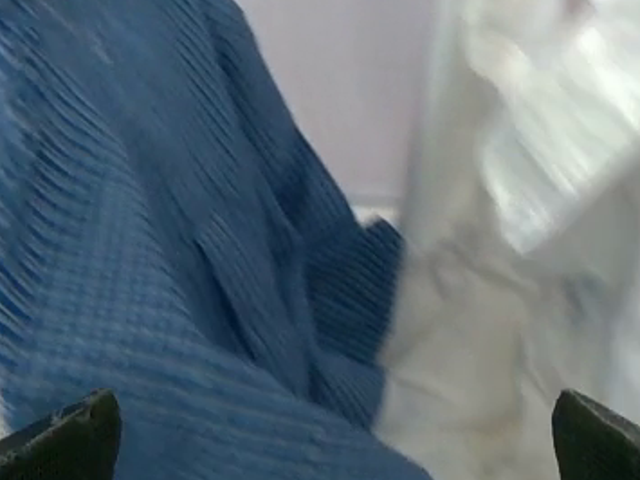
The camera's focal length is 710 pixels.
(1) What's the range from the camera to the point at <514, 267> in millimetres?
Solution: 528 millimeters
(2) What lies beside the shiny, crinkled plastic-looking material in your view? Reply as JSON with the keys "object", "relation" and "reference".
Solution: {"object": "ribbed blue fabric", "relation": "next to", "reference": "shiny crinkled plastic-looking material"}
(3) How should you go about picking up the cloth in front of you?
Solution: Pinch a raised fold of the cloth between the fingers and lift slowly, taking care not to catch the material beside it.
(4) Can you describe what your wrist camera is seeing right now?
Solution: A piece of blue cloth with a ribbed texture lies in folds across the left side of the view. On the right is pale, crinkled material with a glossy, plastic-like shine, and the background is a plain pale surface. The dark tips of my gripper show at the lower left and lower right edges.
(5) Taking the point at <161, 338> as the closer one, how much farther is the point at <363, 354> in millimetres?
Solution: 356 millimeters
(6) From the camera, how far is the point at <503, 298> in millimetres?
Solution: 549 millimeters
